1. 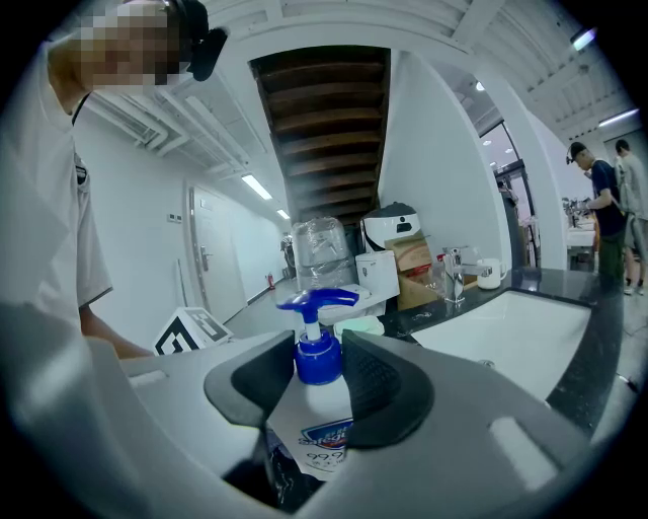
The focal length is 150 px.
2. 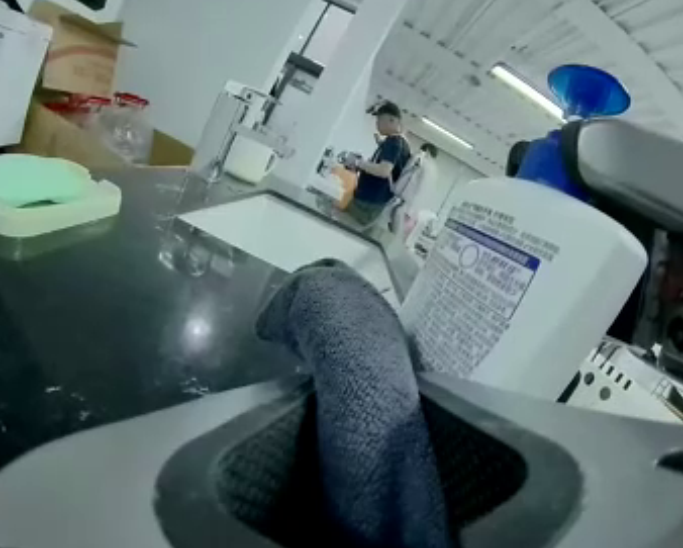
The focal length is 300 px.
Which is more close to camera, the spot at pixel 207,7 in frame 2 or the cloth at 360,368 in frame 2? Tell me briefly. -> The cloth at 360,368 in frame 2 is closest.
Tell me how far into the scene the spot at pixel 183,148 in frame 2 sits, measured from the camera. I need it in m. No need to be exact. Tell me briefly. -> Around 1.1 m.
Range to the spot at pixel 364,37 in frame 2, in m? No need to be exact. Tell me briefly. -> I'd say 1.6 m.
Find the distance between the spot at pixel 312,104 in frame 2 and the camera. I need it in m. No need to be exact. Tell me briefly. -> Depth: 1.8 m.
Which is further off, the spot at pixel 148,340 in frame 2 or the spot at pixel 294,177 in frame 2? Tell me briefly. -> It would be the spot at pixel 294,177 in frame 2.
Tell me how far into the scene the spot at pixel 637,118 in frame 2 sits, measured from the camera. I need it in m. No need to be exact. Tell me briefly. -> I'd say 2.0 m.
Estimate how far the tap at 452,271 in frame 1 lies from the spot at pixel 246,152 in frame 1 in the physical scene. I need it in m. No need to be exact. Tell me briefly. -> Roughly 2.5 m.
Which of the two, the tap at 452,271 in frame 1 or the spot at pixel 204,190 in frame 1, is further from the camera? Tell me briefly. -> The spot at pixel 204,190 in frame 1 lies farther out.
